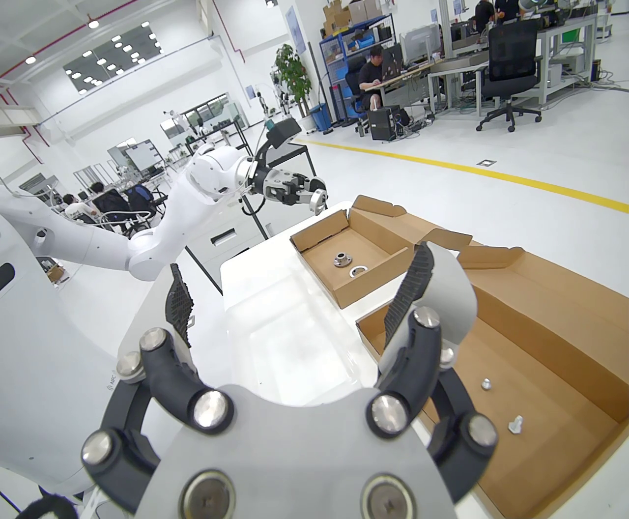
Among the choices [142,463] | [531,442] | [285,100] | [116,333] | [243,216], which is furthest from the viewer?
[285,100]

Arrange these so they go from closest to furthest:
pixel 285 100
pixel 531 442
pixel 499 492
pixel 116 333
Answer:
1. pixel 499 492
2. pixel 531 442
3. pixel 116 333
4. pixel 285 100

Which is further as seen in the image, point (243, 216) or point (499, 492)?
point (243, 216)

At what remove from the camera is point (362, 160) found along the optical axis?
3.338 m

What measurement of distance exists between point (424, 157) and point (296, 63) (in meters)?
3.660

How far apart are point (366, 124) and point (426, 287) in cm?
495.3

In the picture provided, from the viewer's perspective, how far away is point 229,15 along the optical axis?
4.935m

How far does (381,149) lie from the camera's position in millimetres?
3428

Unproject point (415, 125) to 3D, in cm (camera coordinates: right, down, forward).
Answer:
(173.6, -195.6, 351.8)

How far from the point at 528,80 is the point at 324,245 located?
3.329m

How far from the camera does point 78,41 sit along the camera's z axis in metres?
4.295

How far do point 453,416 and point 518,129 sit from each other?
3607mm

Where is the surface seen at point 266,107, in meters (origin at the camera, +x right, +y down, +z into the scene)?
(-0.879, -3.475, 5.610)

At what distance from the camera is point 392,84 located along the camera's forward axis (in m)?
3.606

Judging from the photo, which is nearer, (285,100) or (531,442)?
(531,442)

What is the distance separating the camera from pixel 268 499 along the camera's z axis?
4.5cm

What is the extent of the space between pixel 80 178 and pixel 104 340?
5.190 meters

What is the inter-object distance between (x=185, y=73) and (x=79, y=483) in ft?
23.566

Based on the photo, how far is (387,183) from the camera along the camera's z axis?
2.542 metres

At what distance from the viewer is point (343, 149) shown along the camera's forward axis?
159.35 inches

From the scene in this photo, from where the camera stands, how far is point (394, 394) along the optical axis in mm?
62

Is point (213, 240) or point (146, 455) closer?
point (146, 455)

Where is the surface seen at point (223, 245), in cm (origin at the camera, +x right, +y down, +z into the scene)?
(-39.7, -2.9, 118.4)
